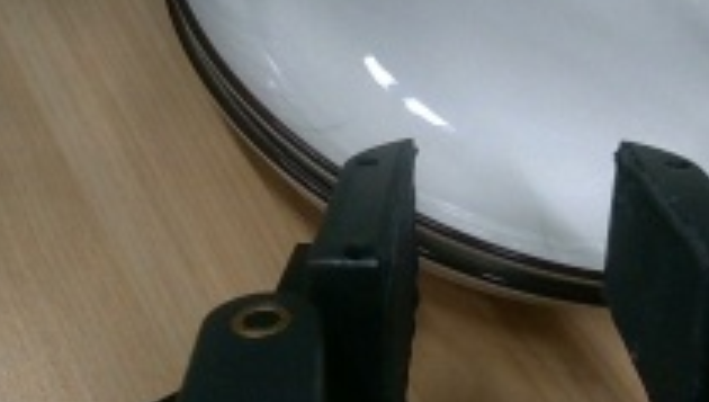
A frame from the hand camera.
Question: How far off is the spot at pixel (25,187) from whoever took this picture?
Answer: about 6.1 in

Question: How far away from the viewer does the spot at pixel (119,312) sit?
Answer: about 5.6 in

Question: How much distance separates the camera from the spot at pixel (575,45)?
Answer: about 7.4 in

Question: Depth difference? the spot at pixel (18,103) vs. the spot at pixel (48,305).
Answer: about 1.0 in

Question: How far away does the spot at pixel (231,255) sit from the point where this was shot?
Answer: about 6.0 in

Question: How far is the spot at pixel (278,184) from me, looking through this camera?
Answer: about 6.4 in

